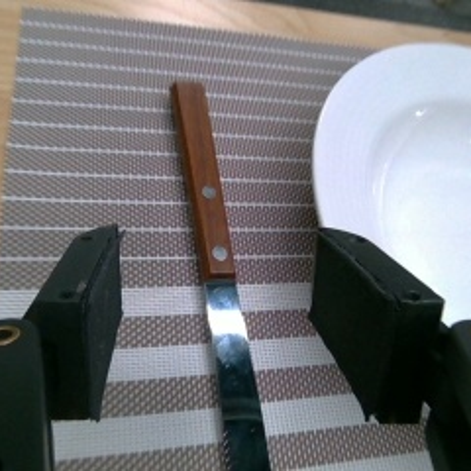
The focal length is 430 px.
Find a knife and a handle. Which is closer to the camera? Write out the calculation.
Knife: at (246, 440), depth: about 14.8 cm
Handle: at (205, 193), depth: about 18.3 cm
Depths: 14.8 < 18.3
Answer: knife
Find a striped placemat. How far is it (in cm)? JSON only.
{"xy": [93, 167], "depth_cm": 18.7}
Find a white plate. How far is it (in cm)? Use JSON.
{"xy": [456, 140], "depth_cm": 22.0}
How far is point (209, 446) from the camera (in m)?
0.147
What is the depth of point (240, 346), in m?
0.162
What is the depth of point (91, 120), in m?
0.198
